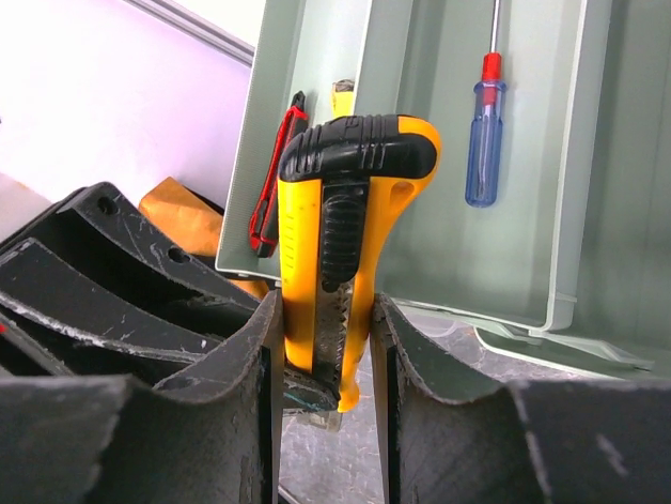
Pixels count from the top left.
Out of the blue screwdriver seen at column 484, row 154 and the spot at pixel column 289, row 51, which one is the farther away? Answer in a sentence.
Of the blue screwdriver seen at column 484, row 154 and the spot at pixel column 289, row 51, the more remote from the camera is the spot at pixel column 289, row 51.

